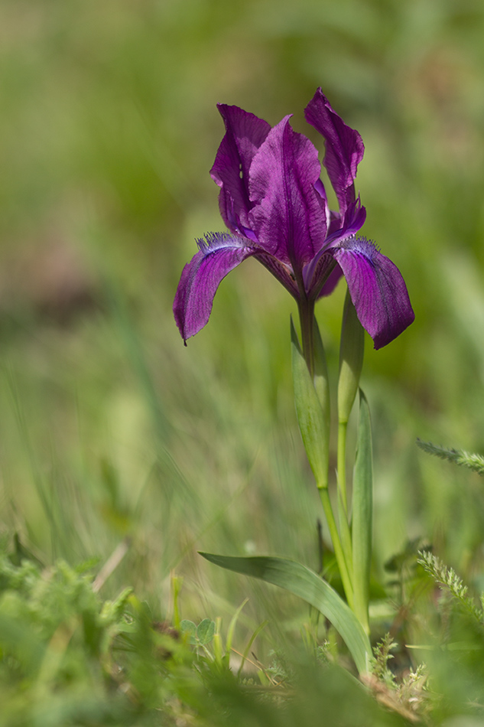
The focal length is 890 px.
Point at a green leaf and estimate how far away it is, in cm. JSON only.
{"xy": [363, 513], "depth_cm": 22.7}
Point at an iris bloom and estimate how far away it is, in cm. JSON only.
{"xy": [293, 224], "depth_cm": 21.9}
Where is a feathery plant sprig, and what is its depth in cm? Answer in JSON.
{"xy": [449, 582], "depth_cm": 20.7}
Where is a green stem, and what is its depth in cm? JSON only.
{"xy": [343, 495], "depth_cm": 22.7}
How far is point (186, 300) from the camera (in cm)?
21.9
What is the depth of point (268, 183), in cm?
21.9
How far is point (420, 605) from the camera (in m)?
0.242
